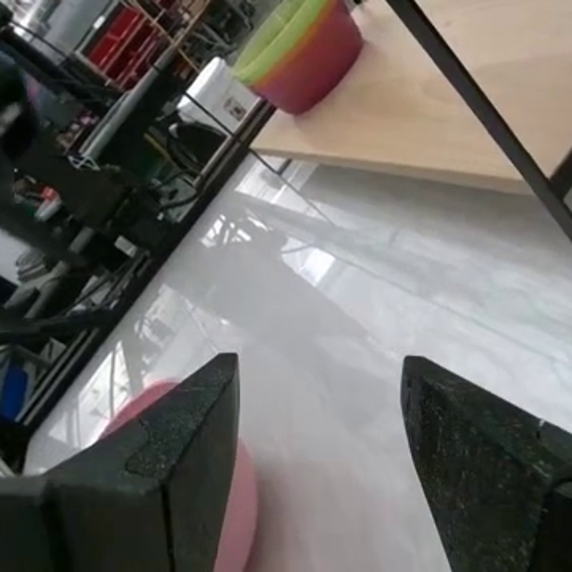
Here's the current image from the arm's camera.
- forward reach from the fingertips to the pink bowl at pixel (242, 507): 11.8 cm.
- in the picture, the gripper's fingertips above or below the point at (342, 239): Below.
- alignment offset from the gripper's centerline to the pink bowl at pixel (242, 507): 2.8 cm to the left / 14.7 cm down.
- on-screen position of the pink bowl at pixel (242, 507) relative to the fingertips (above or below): Below.
